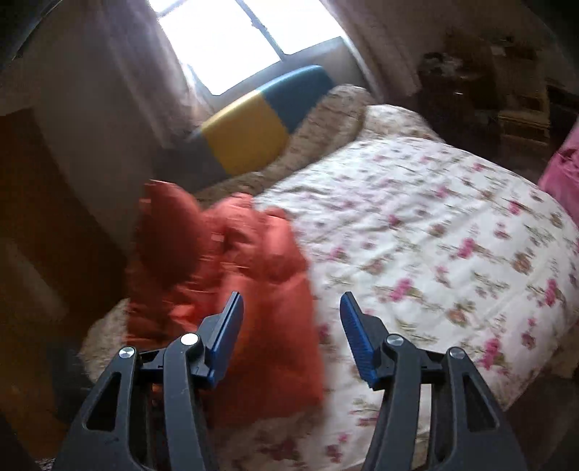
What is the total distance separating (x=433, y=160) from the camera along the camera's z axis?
35.2 cm

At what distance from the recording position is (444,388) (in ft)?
0.160

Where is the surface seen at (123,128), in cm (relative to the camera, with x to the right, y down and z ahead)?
(-116.0, -79.7, 108.5)

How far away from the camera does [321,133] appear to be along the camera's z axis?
1.039 metres

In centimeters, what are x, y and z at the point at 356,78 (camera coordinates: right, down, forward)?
(44.0, -106.7, 112.6)

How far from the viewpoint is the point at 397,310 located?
0.204 meters

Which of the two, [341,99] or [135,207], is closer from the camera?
[341,99]

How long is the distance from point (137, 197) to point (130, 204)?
4.35 inches

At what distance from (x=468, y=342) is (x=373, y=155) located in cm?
47.1

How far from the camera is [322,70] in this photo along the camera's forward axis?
0.966 metres

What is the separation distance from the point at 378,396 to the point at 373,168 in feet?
1.445

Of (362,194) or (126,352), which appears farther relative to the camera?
(362,194)

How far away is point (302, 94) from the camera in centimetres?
100.0

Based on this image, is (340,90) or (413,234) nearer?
(413,234)

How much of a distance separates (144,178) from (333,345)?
1.700 m

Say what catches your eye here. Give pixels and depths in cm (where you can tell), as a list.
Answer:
- yellow-and-blue padded headboard (261, 126): 104.3 cm
- jacket (253, 275)
- bedspread (434, 232): 24.7 cm

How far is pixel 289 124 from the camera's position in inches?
41.04

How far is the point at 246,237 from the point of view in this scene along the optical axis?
8.68 inches
